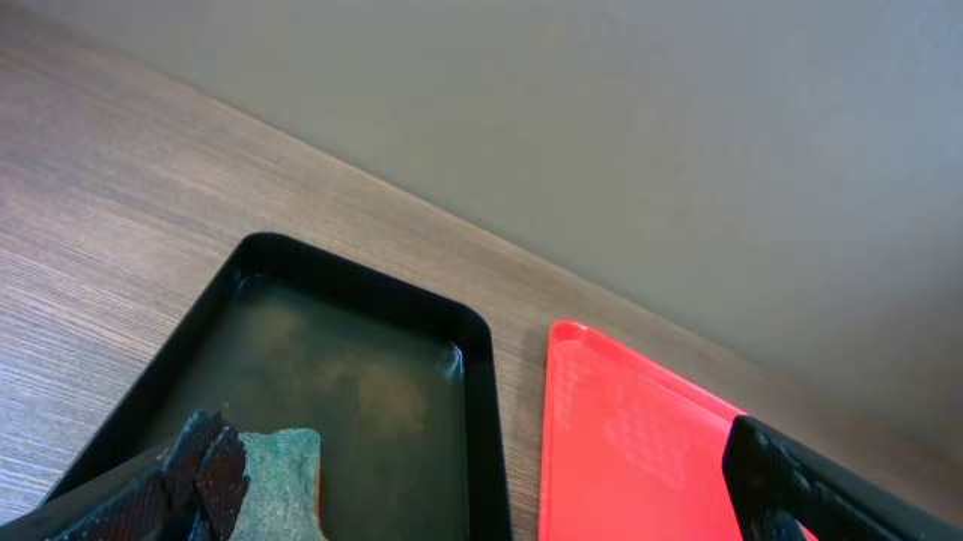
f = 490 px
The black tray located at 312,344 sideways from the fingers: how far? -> Centering the tool tip on the black tray located at 312,344 calls for a sideways translation of 11.3 centimetres left.
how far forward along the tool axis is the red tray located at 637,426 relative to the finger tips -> Only counting the approach direction, the red tray located at 637,426 is forward of the fingertip plane by 25.7 centimetres.
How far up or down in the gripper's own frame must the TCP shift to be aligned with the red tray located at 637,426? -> The up/down offset of the red tray located at 637,426 from the tool axis, in gripper coordinates, is 24.1 centimetres down.
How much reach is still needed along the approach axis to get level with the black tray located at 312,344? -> In the pointing direction, the distance still to close between the jaws and the black tray located at 312,344 is 19.9 centimetres.
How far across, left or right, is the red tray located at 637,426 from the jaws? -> The left/right gap between the gripper fingers and the red tray located at 637,426 measures 13.7 centimetres right.
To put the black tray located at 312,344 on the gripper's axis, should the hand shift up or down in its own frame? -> In the gripper's own frame, pointing straight at the black tray located at 312,344 requires the gripper to move down.
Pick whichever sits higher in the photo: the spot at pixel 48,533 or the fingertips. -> The fingertips are higher in the photo.
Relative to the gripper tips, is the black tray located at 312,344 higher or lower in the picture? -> In the picture, the black tray located at 312,344 appears higher than the gripper tips.
